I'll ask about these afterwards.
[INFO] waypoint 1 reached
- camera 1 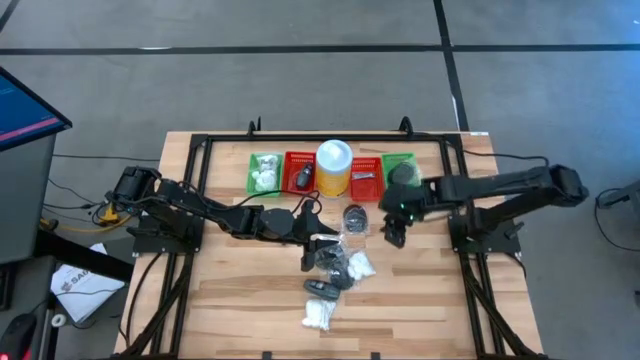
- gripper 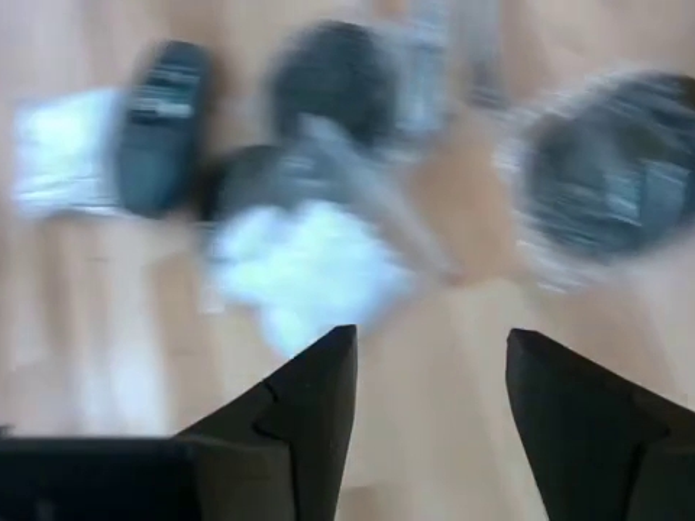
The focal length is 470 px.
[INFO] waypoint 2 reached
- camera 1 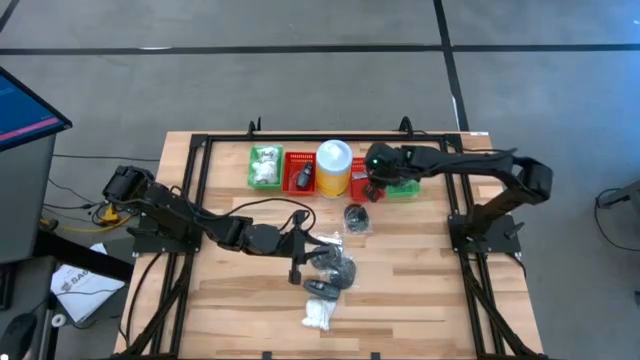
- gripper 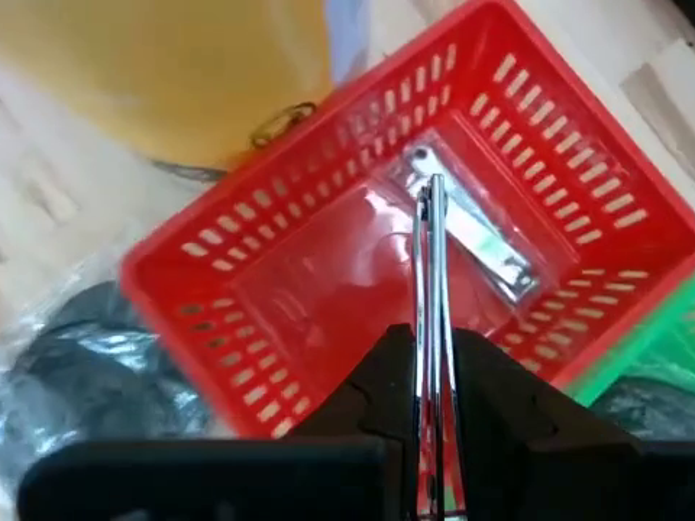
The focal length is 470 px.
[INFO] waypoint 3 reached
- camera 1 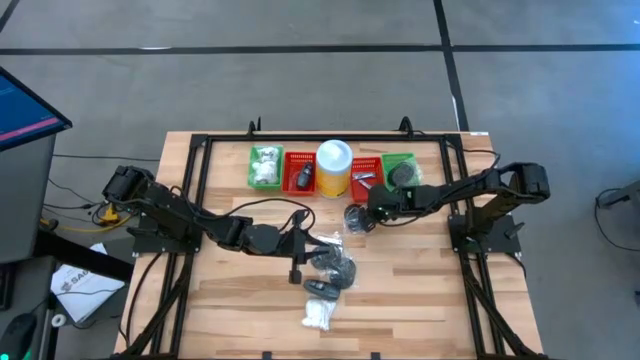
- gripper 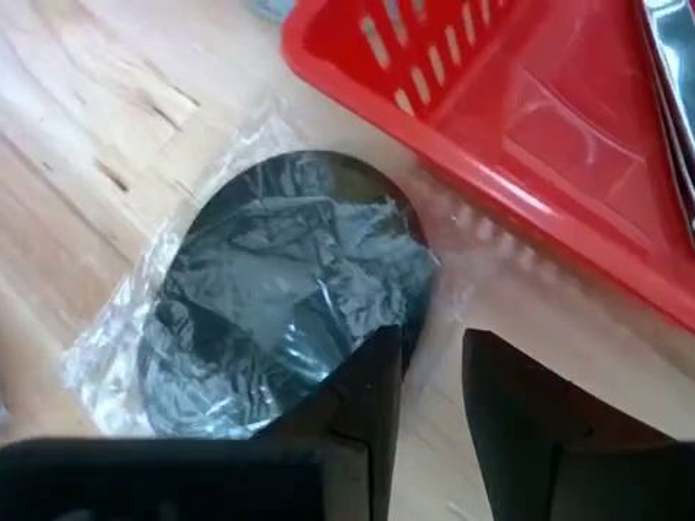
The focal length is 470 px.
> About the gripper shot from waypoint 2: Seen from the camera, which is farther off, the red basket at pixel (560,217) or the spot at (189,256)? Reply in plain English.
From the camera's viewpoint, the farther of the red basket at pixel (560,217) and the spot at (189,256) is the red basket at pixel (560,217).
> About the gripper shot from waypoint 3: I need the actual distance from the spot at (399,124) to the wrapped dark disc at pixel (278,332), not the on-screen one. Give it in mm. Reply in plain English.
The vector from the spot at (399,124) to the wrapped dark disc at pixel (278,332) has a length of 68 millimeters.
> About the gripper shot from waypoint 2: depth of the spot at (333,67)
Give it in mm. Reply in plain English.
The spot at (333,67) appears at a camera distance of 138 millimeters.
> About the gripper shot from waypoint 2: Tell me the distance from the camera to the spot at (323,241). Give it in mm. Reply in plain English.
Measured from the camera, the spot at (323,241) is 198 millimeters away.
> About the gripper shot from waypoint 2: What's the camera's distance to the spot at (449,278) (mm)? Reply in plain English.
The depth of the spot at (449,278) is 194 millimeters.
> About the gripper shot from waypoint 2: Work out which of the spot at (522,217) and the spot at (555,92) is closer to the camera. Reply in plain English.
Depth-wise, of the spot at (522,217) and the spot at (555,92), the nearer is the spot at (555,92).
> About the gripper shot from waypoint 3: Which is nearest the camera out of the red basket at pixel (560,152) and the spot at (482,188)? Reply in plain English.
Between the spot at (482,188) and the red basket at pixel (560,152), the nearer to the camera turns out to be the spot at (482,188).
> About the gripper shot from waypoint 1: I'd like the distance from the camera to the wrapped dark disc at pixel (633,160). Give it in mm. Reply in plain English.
The camera depth at the wrapped dark disc at pixel (633,160) is 199 millimeters.
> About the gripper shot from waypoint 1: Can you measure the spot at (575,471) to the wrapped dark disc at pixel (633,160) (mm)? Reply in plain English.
The distance from the spot at (575,471) to the wrapped dark disc at pixel (633,160) is 175 millimeters.
